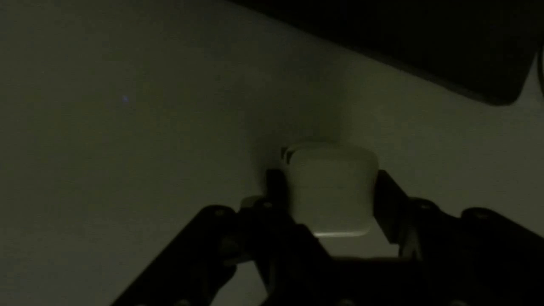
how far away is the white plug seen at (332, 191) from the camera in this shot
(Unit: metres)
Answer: Roughly 0.150 m.
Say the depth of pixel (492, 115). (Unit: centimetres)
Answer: Close to 23.5 cm.
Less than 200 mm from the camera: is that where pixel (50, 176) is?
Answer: yep
